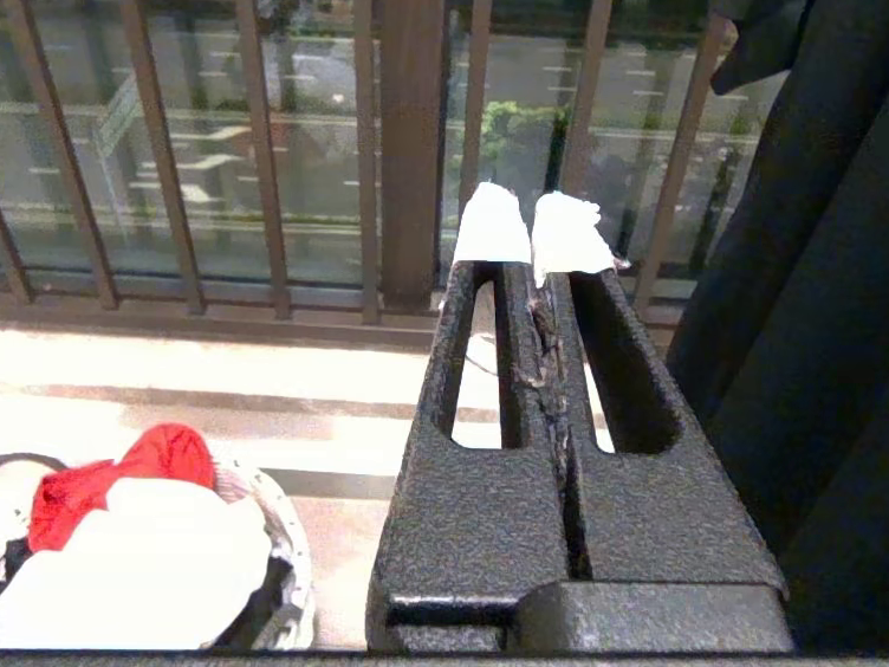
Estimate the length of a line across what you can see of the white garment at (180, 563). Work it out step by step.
Physical span ~ 23.8 cm
Edges: (26, 562), (265, 565)
Apparent span = sqrt((265 - 26)**2 + (565 - 562)**2) = 239 px
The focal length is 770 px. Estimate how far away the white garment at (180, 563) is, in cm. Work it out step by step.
Depth = focal length * physical span / apparent span = 770 * 23.8 / 239 = 76.7 cm
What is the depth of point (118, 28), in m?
0.862
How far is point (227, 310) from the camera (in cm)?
113.3
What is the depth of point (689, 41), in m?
0.849
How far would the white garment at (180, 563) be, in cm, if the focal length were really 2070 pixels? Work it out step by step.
Depth = focal length * physical span / apparent span = 2070 * 23.8 / 239 = 206.1 cm
